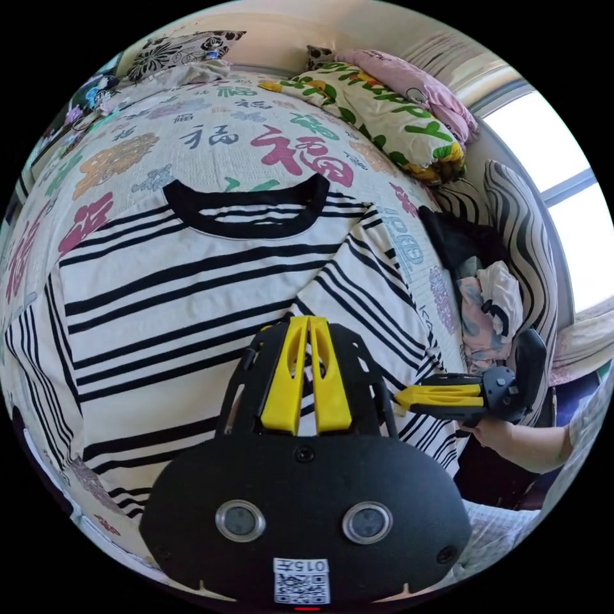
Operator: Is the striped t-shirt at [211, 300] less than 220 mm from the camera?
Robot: yep
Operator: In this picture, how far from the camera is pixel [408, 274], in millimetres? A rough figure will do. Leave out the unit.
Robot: 317
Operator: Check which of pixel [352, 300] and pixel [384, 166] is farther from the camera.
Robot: pixel [384, 166]
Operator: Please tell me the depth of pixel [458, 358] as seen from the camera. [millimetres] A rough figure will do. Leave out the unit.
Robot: 366
